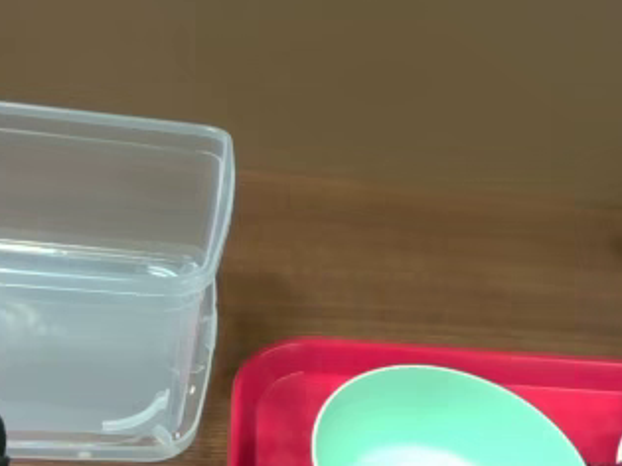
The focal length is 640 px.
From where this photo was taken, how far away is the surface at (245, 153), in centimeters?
approximately 61.8 cm
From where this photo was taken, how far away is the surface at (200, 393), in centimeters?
approximately 33.8 cm
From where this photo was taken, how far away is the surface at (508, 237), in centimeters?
approximately 56.4 cm
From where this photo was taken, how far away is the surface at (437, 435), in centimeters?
approximately 32.4 cm
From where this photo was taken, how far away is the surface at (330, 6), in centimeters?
approximately 55.7 cm
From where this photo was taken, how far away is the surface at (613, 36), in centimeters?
approximately 58.3 cm
